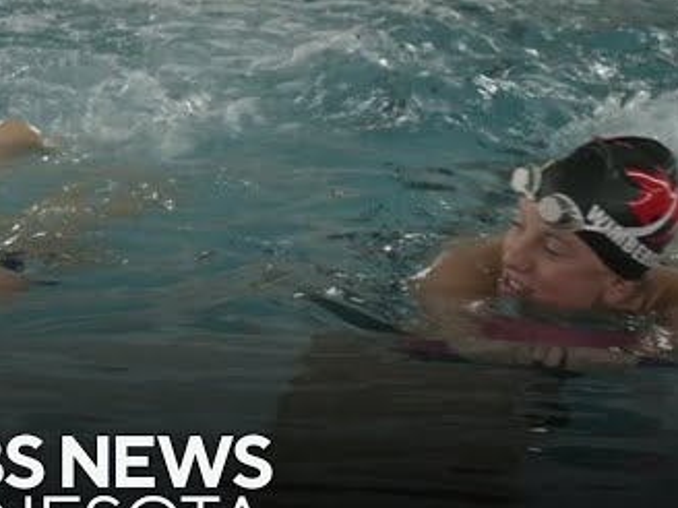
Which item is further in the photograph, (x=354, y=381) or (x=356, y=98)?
(x=356, y=98)

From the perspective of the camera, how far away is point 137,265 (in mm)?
5353

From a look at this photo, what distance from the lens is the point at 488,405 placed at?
4.32m

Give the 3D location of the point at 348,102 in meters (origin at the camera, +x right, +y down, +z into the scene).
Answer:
(0.03, -0.55, 7.04)

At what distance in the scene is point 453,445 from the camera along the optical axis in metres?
4.08

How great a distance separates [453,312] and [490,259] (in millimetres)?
326

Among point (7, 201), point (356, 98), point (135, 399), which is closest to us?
point (135, 399)

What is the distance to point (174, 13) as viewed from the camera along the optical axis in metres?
8.16

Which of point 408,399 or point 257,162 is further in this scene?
point 257,162

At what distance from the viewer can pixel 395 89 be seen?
23.5ft

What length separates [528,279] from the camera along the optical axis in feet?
16.2

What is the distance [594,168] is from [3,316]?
1536 mm

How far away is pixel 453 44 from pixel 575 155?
2.79 metres

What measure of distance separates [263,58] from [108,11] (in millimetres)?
985

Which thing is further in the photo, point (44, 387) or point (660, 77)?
point (660, 77)

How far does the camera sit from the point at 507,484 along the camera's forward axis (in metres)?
3.89

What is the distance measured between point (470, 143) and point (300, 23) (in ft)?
5.12

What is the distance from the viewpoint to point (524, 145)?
22.1ft

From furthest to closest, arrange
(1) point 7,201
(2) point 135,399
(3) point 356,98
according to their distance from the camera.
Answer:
1. (3) point 356,98
2. (1) point 7,201
3. (2) point 135,399

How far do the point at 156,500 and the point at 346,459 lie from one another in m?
0.46

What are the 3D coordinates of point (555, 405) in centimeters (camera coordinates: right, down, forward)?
(48, 34, 434)

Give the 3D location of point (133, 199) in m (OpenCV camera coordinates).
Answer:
(-0.63, -0.17, 5.94)

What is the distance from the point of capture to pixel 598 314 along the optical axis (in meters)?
5.02
